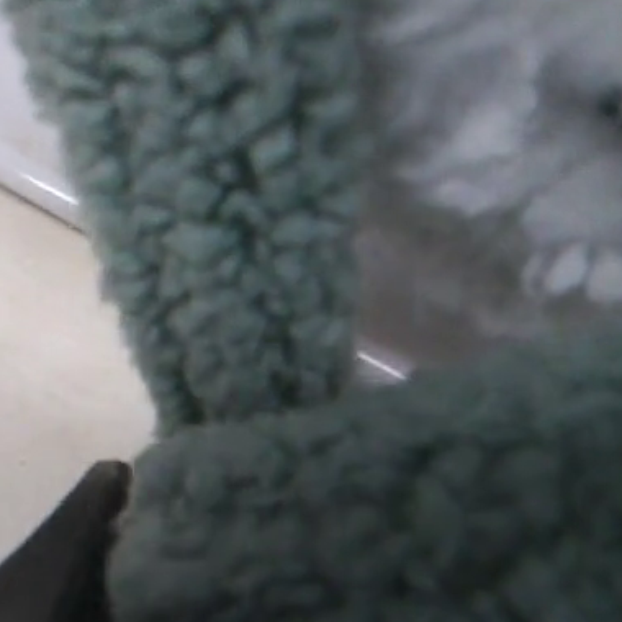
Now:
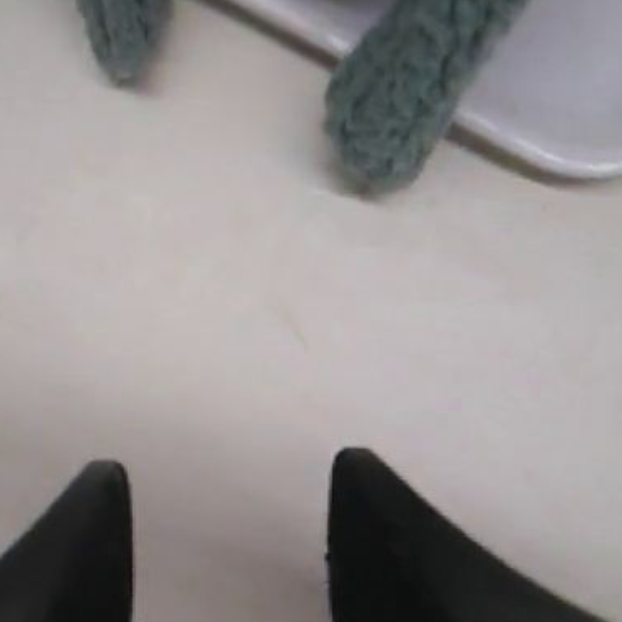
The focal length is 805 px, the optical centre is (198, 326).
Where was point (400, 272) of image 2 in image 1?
out of view
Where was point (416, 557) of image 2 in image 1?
on the gripper
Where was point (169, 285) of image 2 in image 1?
out of view
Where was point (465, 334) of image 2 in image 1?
out of view
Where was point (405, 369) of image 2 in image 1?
out of view
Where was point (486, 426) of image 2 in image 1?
out of view
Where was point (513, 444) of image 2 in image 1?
out of view
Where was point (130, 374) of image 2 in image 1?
out of view
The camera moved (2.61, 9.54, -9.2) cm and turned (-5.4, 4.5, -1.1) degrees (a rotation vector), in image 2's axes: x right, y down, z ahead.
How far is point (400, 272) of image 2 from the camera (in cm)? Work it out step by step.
Same point in image 1: out of view, so can't triangulate
Depth by eye ≈ 22.5 cm
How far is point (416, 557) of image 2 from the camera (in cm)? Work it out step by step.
Same point in image 1: it moves with the camera, so can't triangulate
Depth by eye ≈ 8.4 cm
